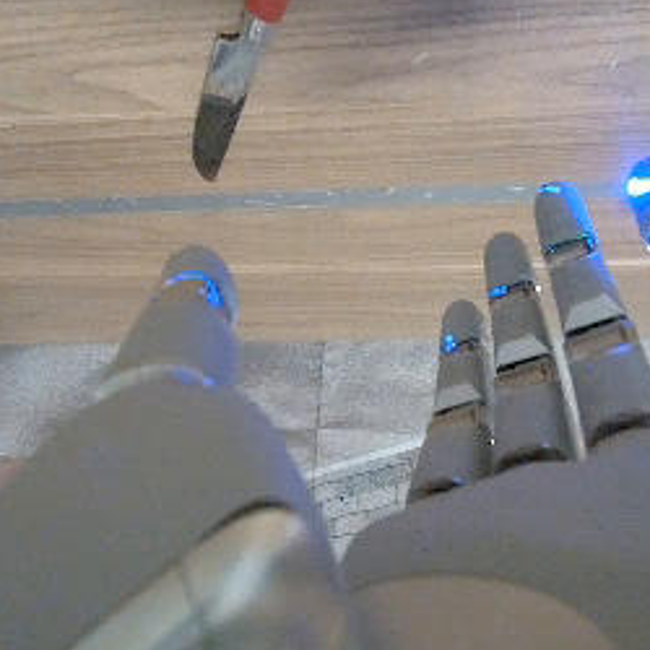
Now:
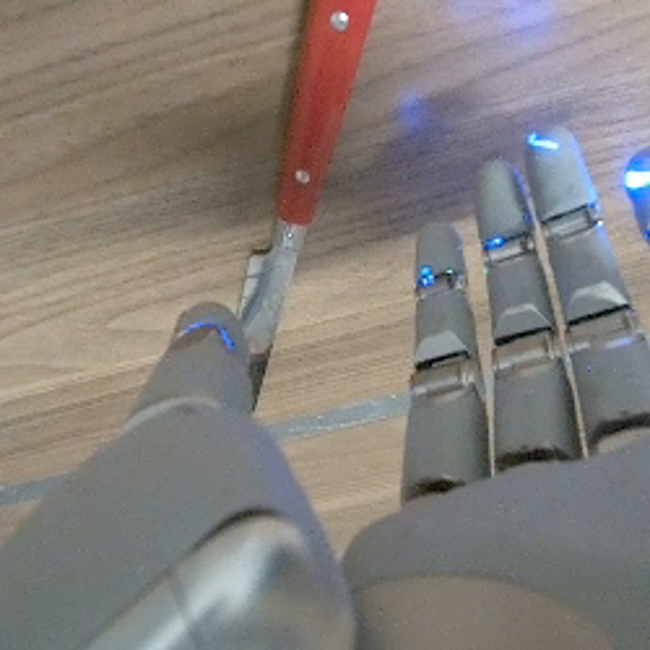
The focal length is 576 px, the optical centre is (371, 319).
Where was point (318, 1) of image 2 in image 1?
out of view
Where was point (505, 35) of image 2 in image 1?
out of view
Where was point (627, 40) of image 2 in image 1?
out of view
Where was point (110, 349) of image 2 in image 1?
[75, 100]
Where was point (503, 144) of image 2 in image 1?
out of view
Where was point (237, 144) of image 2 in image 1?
out of view
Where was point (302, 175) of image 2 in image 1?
out of view
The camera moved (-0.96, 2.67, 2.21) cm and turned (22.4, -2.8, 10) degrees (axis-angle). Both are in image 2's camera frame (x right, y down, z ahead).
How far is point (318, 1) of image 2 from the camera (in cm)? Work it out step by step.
Match in image 1: out of view, so can't triangulate
Estimated depth ≈ 16.0 cm
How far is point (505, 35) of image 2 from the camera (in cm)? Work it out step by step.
Match in image 1: out of view, so can't triangulate
Estimated depth ≈ 18.3 cm
